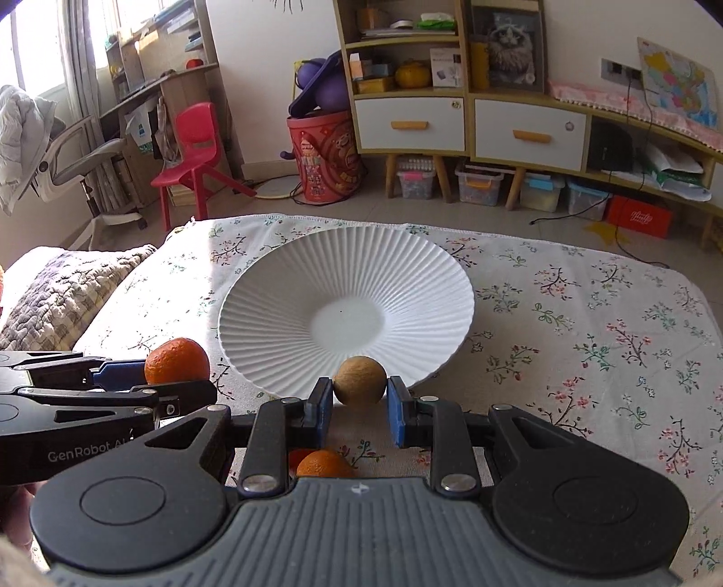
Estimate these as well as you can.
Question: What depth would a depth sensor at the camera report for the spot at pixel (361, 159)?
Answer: Its depth is about 1264 millimeters.

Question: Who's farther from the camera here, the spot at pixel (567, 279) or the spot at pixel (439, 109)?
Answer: The spot at pixel (439, 109) is farther.

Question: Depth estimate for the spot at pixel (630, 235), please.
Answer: I'd say 884 millimeters.

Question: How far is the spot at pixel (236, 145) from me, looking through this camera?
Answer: 1573 millimeters or so.

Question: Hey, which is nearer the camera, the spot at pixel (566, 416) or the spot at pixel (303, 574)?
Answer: The spot at pixel (303, 574) sits closer.

